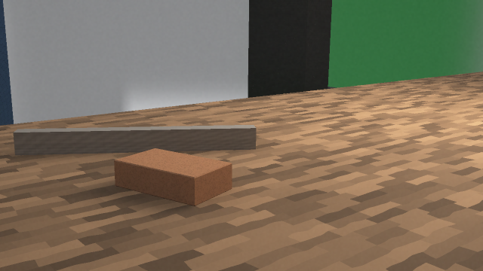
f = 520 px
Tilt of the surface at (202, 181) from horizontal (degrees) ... 90 degrees
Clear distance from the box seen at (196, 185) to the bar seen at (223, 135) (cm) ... 8 cm
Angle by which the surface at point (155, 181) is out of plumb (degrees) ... 0 degrees
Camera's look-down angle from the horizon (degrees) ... 13 degrees
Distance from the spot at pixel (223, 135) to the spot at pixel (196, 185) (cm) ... 17 cm
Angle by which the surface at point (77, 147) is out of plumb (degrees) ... 0 degrees
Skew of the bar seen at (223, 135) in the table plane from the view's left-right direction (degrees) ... 8 degrees
